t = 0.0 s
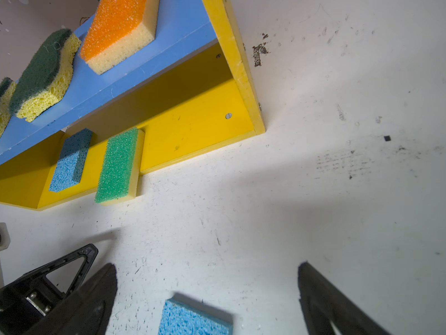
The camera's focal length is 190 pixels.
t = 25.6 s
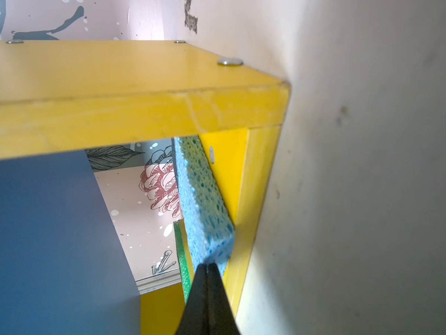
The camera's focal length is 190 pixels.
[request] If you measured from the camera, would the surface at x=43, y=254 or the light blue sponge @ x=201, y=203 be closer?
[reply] The light blue sponge @ x=201, y=203.
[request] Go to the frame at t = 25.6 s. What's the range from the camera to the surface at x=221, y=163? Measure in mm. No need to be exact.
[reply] Roughly 89 mm.
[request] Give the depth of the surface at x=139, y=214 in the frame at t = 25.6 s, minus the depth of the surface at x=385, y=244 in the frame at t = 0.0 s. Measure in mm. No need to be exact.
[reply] 433 mm.
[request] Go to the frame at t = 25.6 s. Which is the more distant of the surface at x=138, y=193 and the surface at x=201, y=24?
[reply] The surface at x=138, y=193.
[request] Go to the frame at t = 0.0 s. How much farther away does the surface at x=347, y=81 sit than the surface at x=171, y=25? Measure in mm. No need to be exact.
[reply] Roughly 83 mm.
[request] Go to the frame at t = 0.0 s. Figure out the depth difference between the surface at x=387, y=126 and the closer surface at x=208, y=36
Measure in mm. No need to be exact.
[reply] Roughly 63 mm.
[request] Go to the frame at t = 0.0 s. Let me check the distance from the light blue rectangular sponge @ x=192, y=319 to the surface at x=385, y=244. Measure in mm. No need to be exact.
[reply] Roughly 182 mm.
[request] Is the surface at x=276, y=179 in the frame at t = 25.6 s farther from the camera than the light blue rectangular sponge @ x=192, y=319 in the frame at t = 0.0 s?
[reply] Nope.
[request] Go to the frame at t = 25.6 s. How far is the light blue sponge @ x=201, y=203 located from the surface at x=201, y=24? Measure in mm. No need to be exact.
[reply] Roughly 112 mm.
